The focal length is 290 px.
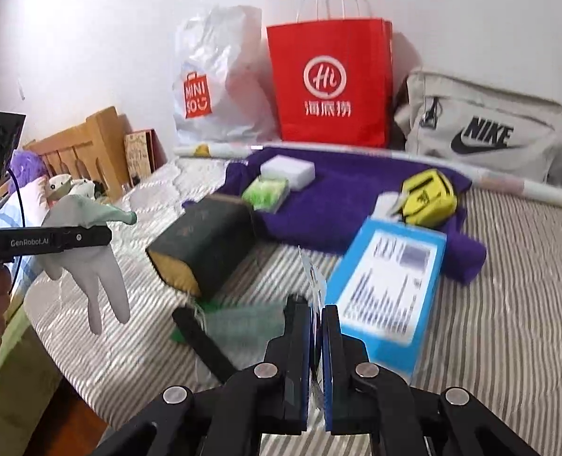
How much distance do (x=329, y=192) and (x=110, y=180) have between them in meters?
0.974

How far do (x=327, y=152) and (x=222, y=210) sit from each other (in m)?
0.246

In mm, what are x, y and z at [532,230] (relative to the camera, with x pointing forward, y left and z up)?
(317, -377, 0)

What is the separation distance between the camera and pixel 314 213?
15.96 inches

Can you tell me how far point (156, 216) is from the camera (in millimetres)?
484

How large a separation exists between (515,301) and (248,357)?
293 millimetres

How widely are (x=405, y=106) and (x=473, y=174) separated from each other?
7.61 inches

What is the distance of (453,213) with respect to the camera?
314mm

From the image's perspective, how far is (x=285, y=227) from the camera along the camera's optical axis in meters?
0.354

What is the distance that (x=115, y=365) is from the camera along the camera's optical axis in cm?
25.6

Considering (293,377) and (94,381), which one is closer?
(293,377)

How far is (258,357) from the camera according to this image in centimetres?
25.0

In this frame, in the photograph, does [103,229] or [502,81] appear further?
[502,81]

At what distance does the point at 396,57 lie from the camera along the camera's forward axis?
512 mm

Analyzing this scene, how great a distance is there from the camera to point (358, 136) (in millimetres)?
543

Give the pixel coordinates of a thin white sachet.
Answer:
(316, 286)

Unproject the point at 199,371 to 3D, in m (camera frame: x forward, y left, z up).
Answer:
(0.246, 0.081, -0.135)

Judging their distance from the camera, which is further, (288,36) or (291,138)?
(291,138)
